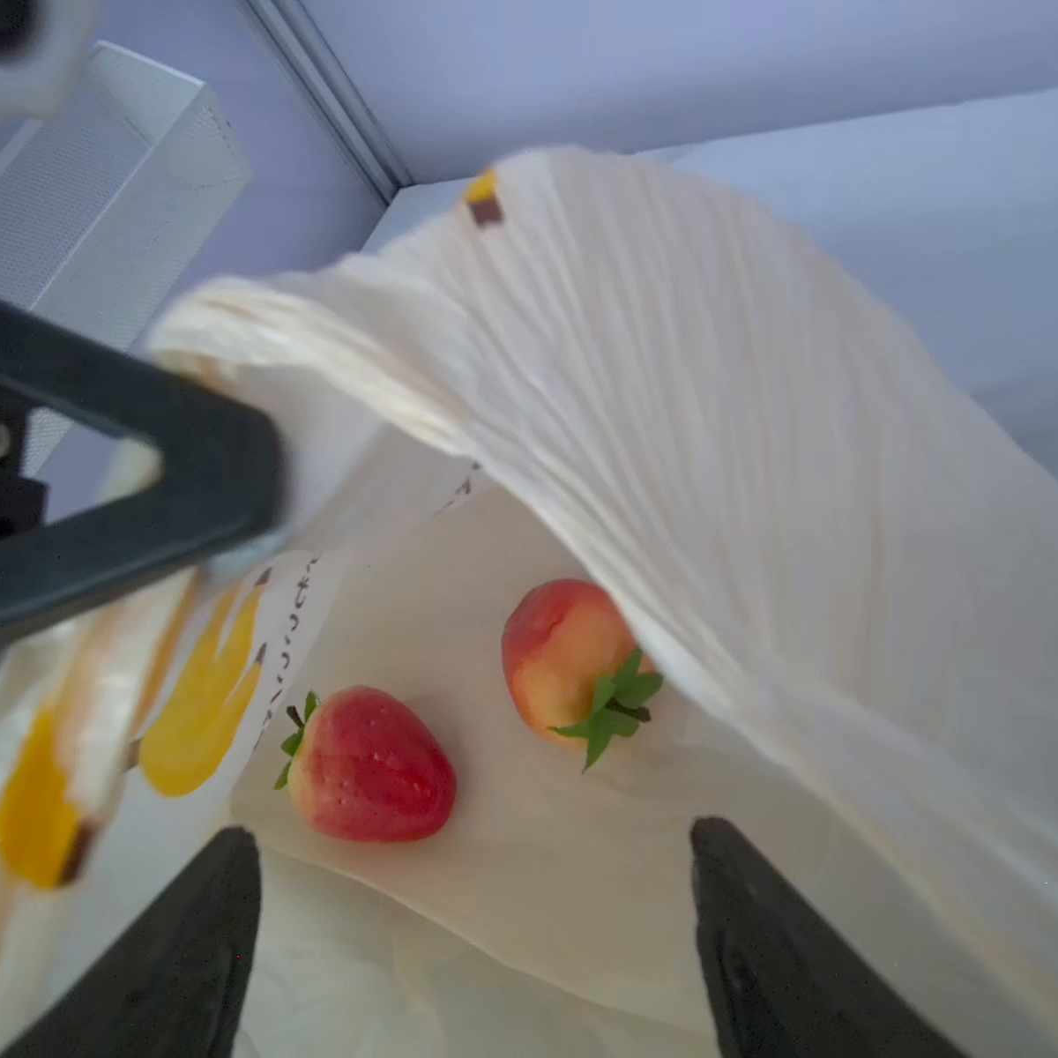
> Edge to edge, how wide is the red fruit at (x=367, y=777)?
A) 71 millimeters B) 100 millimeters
A
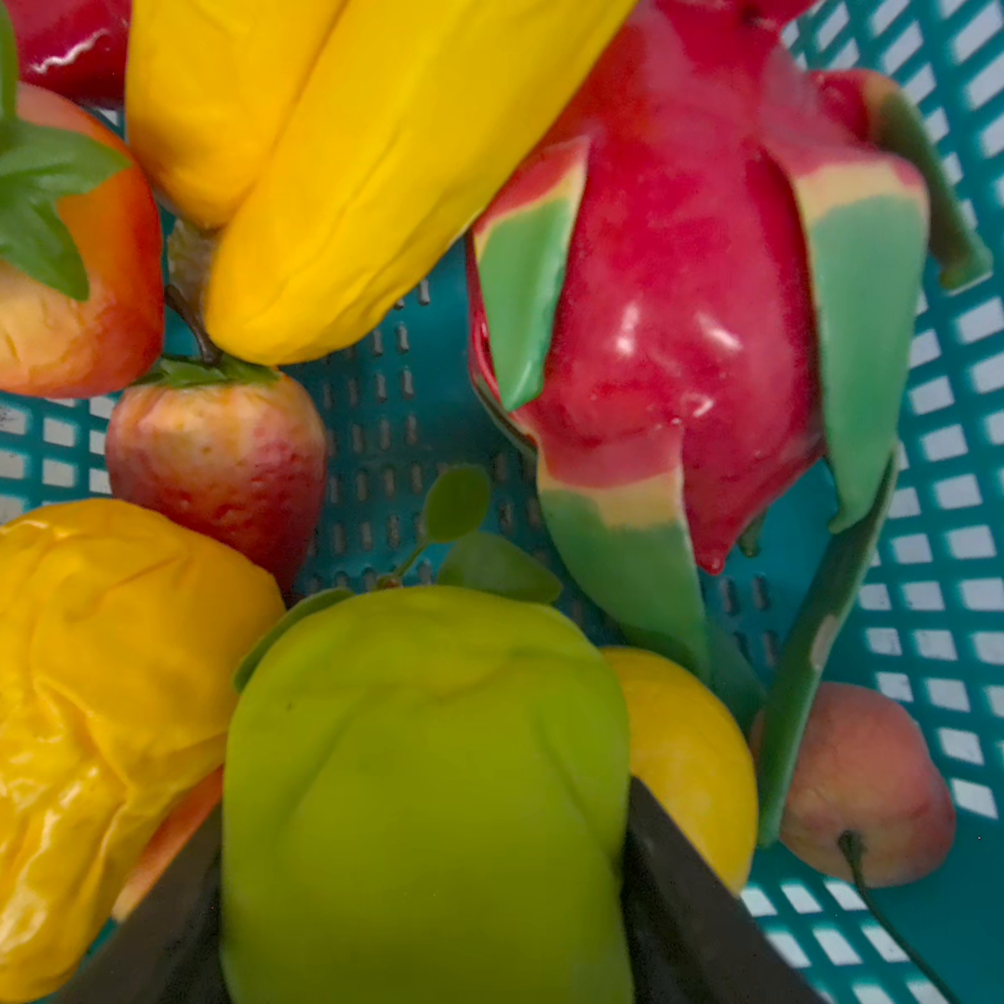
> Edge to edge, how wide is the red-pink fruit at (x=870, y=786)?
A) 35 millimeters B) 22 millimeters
A
